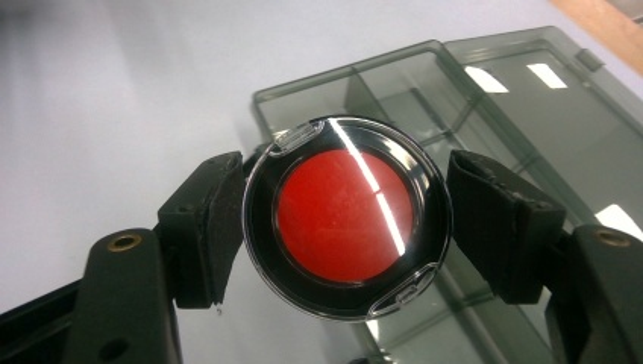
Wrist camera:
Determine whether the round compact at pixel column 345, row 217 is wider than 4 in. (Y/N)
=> N
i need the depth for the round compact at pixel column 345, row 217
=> About 8.4 cm.
